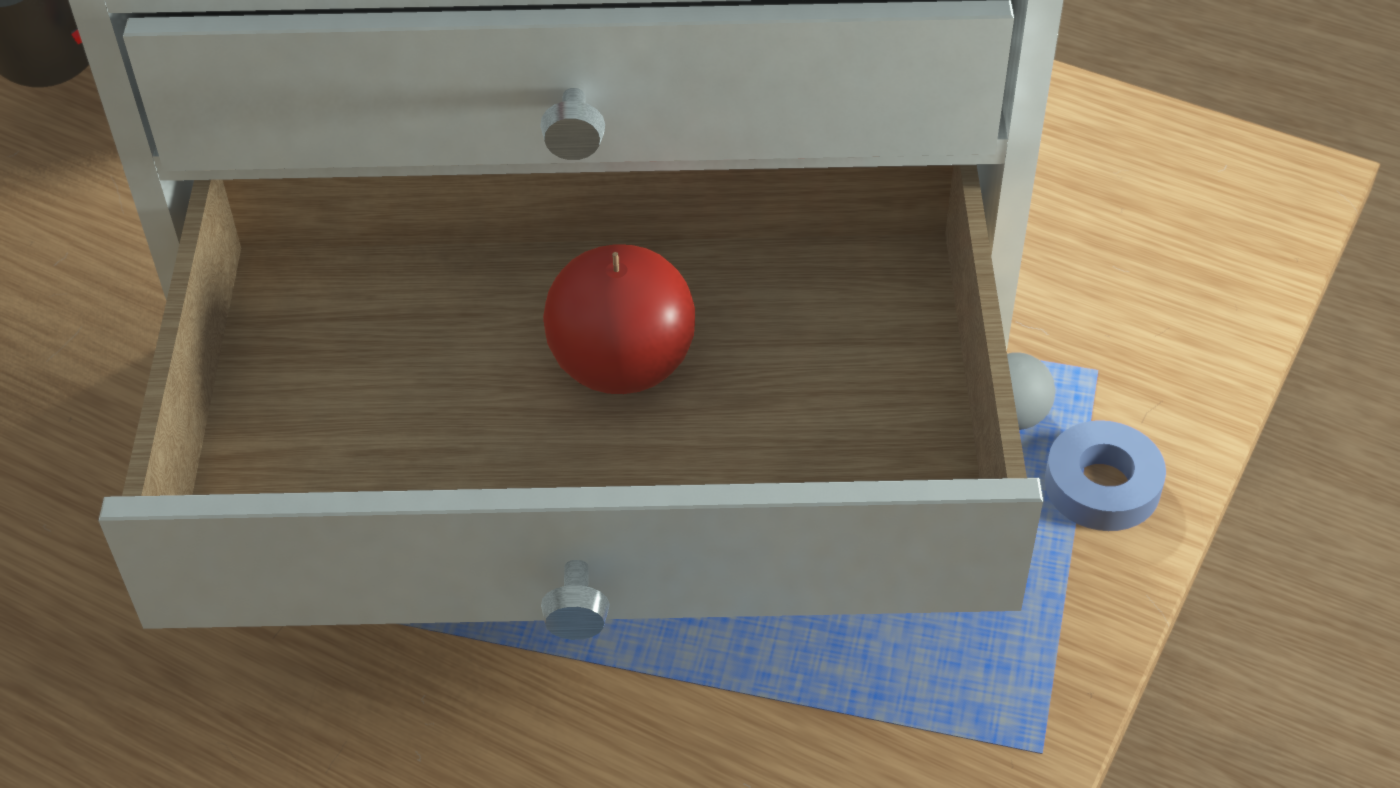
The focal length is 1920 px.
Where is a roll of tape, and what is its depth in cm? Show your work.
Pixel: (1097, 498)
Opposite edges: (1048, 461), (1161, 490)
Span in the image = sqrt((1161 - 1048)**2 + (490 - 461)**2) = 117 px
Actual span ~ 6.6 cm
Depth = focal length * actual span / span in the image = 1920 * 6.6 / 117 = 108.3 cm
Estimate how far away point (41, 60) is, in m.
1.282
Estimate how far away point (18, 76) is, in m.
1.298
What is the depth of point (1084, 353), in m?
1.202
